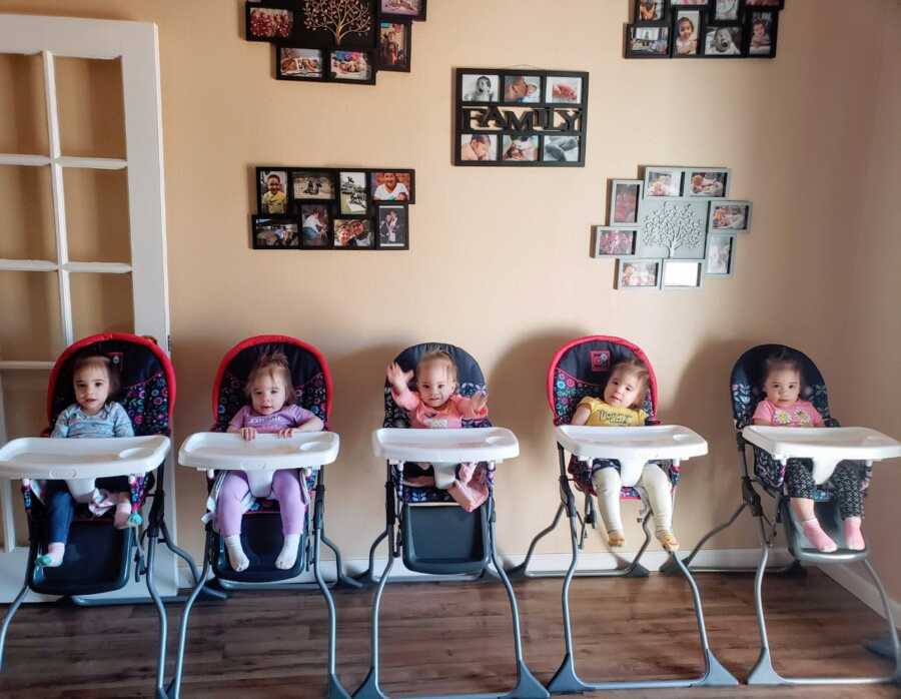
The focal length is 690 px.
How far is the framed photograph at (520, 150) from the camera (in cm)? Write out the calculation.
Endpoints: (502, 148), (538, 148)
True size ≈ 14.8 cm
Size in pixels = 538 - 502 = 36 px
Distance = focal length × true size / size in pixels = 690 × 14.8 / 36 = 283.7 cm
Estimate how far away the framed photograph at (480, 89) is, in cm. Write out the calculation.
Endpoints: (460, 88), (499, 88)
True size ≈ 15.5 cm
Size in pixels = 499 - 460 = 39 px
Distance = focal length × true size / size in pixels = 690 × 15.5 / 39 = 274.2 cm
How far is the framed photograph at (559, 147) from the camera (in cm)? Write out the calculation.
Endpoints: (543, 149), (580, 149)
True size ≈ 15.2 cm
Size in pixels = 580 - 543 = 37 px
Distance = focal length × true size / size in pixels = 690 × 15.2 / 37 = 283.5 cm
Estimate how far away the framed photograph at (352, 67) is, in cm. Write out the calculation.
Endpoints: (329, 70), (375, 70)
True size ≈ 17.9 cm
Size in pixels = 375 - 329 = 46 px
Distance = focal length × true size / size in pixels = 690 × 17.9 / 46 = 268.5 cm
